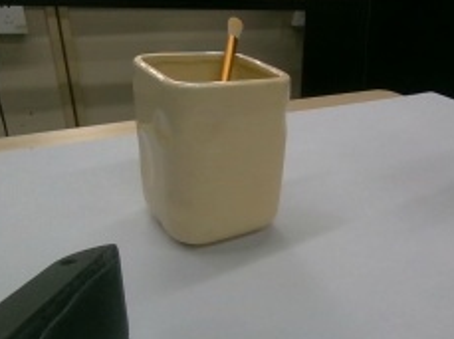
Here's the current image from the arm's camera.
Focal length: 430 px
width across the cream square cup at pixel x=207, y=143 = 9 centimeters
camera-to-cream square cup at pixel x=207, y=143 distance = 25 centimeters
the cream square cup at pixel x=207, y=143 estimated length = 14 centimeters
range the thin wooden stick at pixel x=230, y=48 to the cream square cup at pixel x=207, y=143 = 10 centimeters
